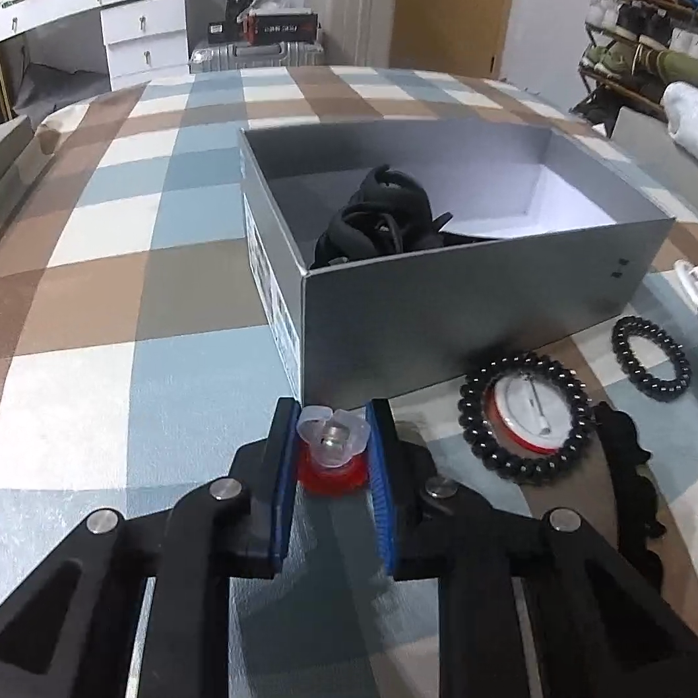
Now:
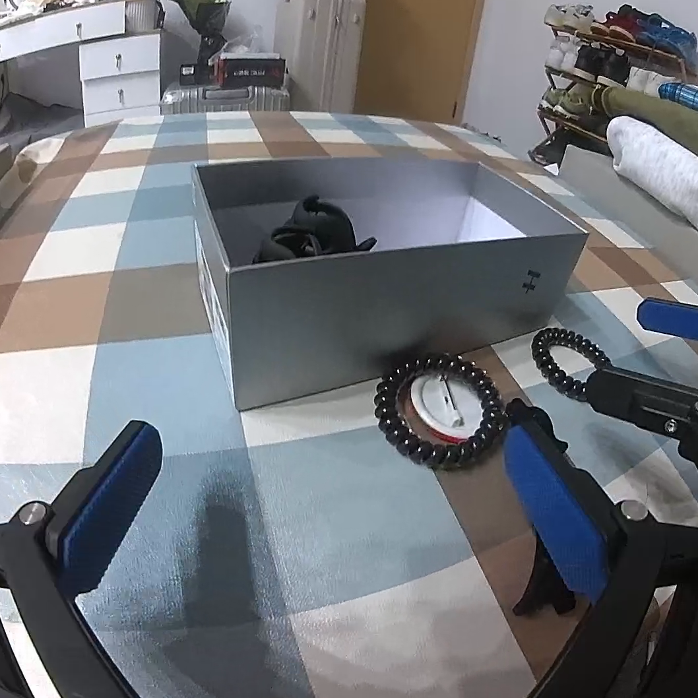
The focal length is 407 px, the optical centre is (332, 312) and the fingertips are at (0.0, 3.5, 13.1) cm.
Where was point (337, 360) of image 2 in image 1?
[417, 361]
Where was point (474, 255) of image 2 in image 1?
[568, 245]
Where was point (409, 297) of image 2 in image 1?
[499, 291]
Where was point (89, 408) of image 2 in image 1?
[130, 419]
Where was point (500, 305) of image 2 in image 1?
[588, 296]
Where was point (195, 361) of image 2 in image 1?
[251, 359]
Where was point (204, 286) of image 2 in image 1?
[258, 269]
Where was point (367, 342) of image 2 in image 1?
[450, 341]
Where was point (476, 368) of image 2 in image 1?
[564, 368]
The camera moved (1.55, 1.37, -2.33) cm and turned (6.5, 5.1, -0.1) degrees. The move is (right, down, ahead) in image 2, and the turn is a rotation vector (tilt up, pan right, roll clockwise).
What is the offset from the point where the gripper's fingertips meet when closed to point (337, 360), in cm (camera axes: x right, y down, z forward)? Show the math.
Match in image 1: (417, 361)
Lens distortion: small
Without the rotation = (417, 361) rotated by (-6.5, -5.1, 0.1) degrees = (381, 408)
Disparity in y = 408 - 360 = 48 px
Pixels from centre = 408 - 312 = 96 px
Depth = (focal length · move down - pixels from centre · move ahead) / disparity = (407 · 1.37 - 96 · (-2.33)) / 48 = (557.59 - (-223.68)) / 48 = 781.27 / 48 = 16.3 cm
Right of the camera = (x - centre x) · depth / focal length = (337 - 332) · 16.3 / 407 = 0.2 cm
Down from the camera = (y - centre y) · depth / focal length = (360 - 312) · 16.3 / 407 = 1.9 cm
From the fingertips = (right, down, depth) - fingertips = (0.2, 1.9, 16.3) - (0.0, 3.5, 13.1) = (0.2, -1.6, 3.2) cm
If I closed now, would that point be between the fingertips? no
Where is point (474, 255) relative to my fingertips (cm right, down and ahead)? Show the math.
Match in image 1: (568, 245)
Lens distortion: too large to triangulate
Estimated depth ≈ 15.1 cm
Right of the camera ≈ 5.5 cm
Down from the camera ≈ -2.2 cm
From the fingertips = (right, down, depth) - fingertips = (5.5, -2.2, 15.1) - (0.0, 3.5, 13.1) = (5.5, -5.7, 2.0) cm
If I closed now, would that point be between the fingertips? no
